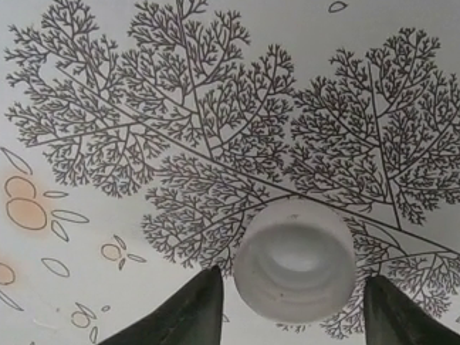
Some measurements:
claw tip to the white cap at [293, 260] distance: 0.7cm
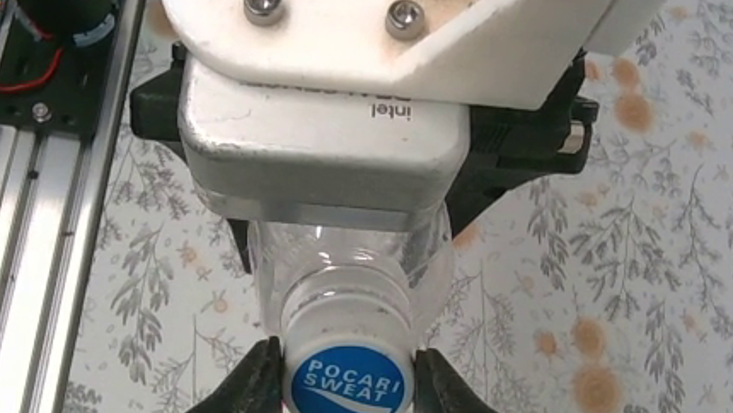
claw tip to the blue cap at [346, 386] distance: 0.8cm
